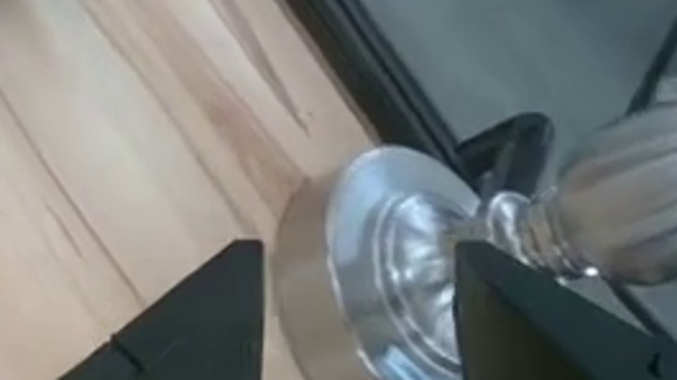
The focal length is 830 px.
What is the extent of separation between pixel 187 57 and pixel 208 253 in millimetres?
89

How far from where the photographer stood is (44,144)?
0.938ft

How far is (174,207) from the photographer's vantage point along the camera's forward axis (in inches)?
12.47

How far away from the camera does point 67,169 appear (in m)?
0.289

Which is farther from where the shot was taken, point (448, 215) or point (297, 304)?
point (448, 215)

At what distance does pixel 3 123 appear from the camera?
0.910ft

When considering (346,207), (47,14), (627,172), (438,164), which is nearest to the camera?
(627,172)

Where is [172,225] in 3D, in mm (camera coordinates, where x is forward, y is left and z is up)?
(314, 64, -13)

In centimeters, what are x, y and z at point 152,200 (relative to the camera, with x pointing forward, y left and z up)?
(31.1, 7.1, -0.4)

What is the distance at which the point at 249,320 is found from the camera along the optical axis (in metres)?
0.086

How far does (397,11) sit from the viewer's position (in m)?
2.149

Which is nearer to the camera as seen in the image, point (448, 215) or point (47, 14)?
point (47, 14)

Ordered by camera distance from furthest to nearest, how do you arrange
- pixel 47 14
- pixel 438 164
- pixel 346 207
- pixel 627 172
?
pixel 438 164, pixel 346 207, pixel 47 14, pixel 627 172

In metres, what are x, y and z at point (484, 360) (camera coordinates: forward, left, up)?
(0.096, -0.016, -0.019)

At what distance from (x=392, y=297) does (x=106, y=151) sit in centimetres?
12.3

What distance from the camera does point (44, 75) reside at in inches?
11.68

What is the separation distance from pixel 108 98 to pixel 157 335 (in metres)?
0.254

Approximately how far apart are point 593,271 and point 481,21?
7.317 ft

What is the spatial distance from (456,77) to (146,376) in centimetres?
220.5

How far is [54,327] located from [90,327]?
0.013 metres

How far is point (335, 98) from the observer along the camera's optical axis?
0.414m

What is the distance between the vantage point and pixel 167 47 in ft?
1.135

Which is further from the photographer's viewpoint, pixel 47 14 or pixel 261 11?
pixel 261 11
